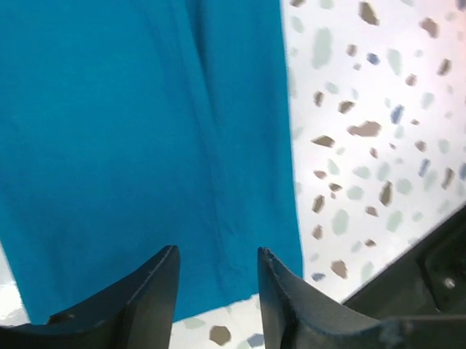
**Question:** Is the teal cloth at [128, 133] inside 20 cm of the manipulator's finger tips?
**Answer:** Yes.

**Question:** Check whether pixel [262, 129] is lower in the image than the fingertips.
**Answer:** No.

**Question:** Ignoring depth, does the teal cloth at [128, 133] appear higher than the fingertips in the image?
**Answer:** Yes.

